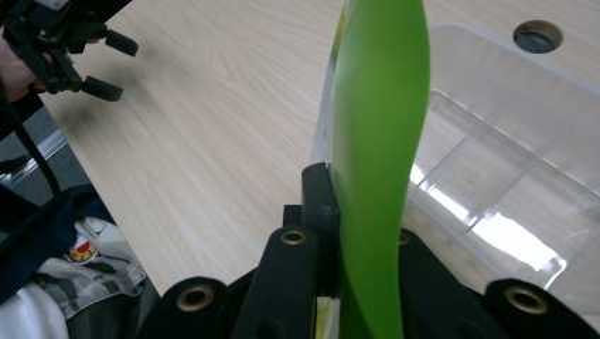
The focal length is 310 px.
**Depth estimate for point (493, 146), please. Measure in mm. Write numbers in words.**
three hundred twenty millimetres

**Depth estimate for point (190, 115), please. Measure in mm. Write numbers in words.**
four hundred twenty-three millimetres

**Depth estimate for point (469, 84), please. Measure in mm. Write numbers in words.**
three hundred thirteen millimetres

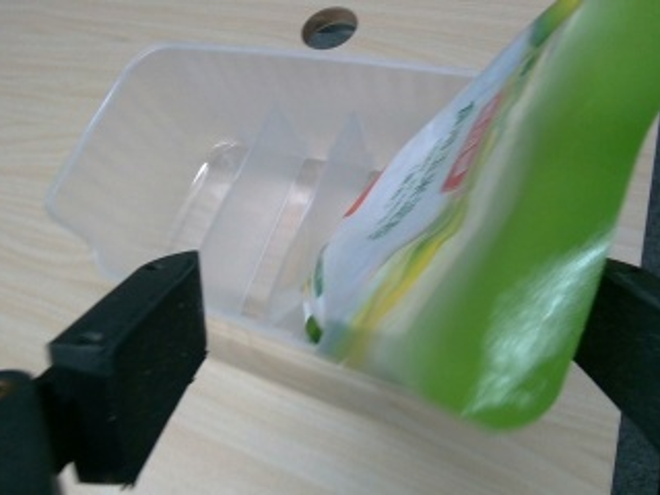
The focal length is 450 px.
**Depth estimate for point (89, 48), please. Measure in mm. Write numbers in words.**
four hundred fifty-six millimetres

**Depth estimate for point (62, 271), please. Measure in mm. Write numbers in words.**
three hundred fifty-one millimetres

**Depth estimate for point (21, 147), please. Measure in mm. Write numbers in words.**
four hundred twenty-two millimetres

